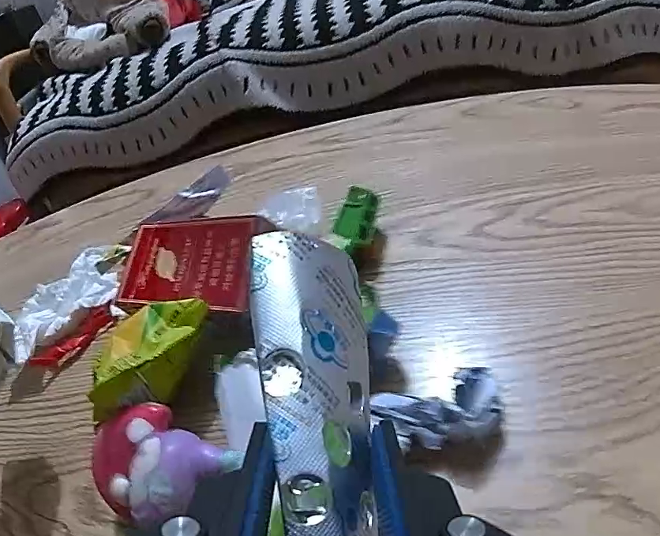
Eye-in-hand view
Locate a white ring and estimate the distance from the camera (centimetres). I can't tell, because I don't see any white ring.
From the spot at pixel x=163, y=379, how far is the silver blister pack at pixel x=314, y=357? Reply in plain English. Taking depth into account, the spot at pixel x=163, y=379 and the silver blister pack at pixel x=314, y=357 are 13.4 cm apart.
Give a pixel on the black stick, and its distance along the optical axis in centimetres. I'd need a view that shows the black stick, and this one doesn't.
